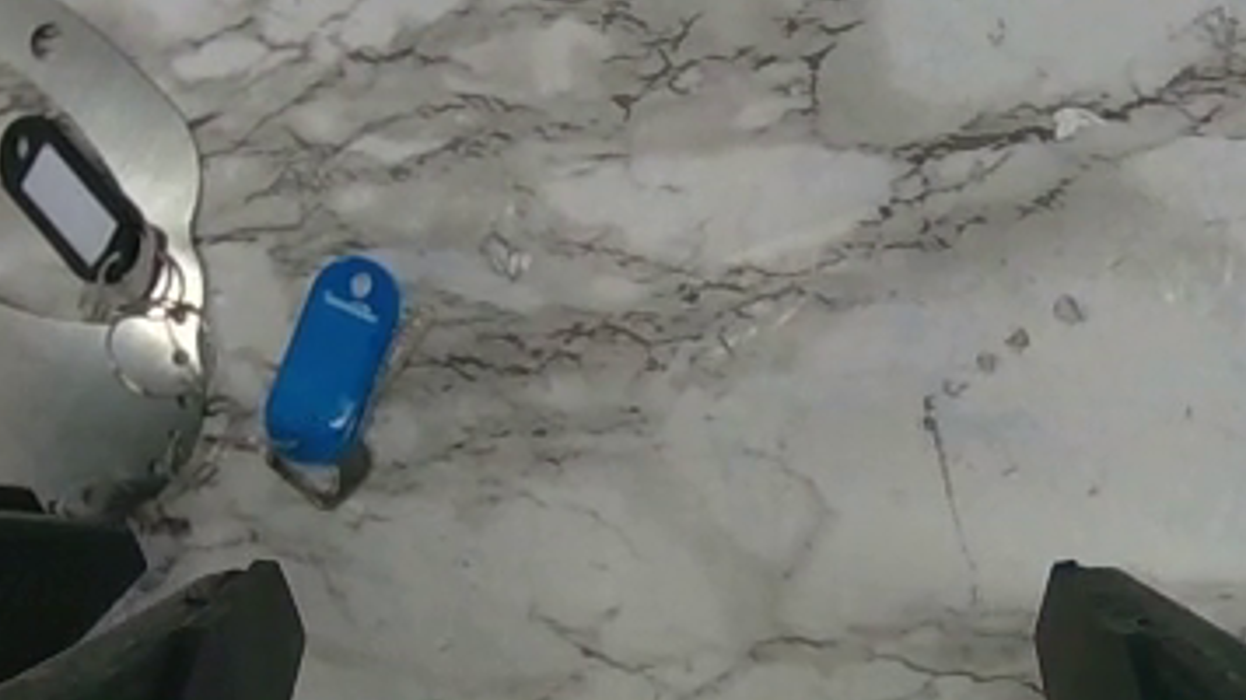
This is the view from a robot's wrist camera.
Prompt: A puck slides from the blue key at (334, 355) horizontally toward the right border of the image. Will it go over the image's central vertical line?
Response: yes

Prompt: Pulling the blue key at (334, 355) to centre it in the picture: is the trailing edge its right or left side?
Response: left

